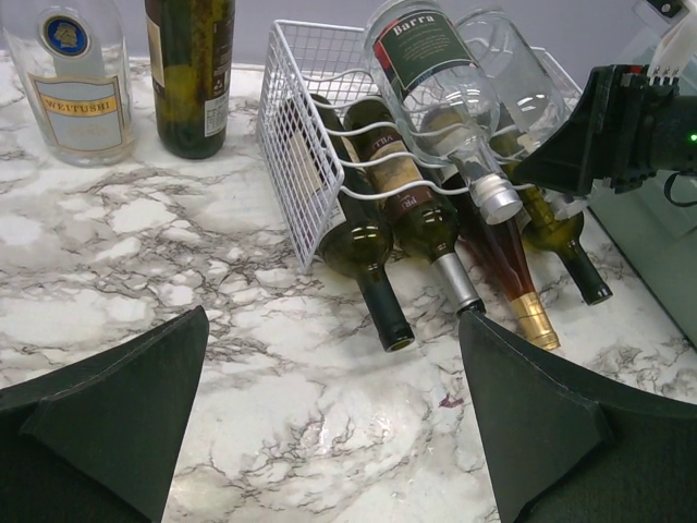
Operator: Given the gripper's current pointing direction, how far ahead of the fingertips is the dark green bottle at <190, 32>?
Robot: 30.4 centimeters along the approach axis.
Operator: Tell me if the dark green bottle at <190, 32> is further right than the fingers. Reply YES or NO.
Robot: NO
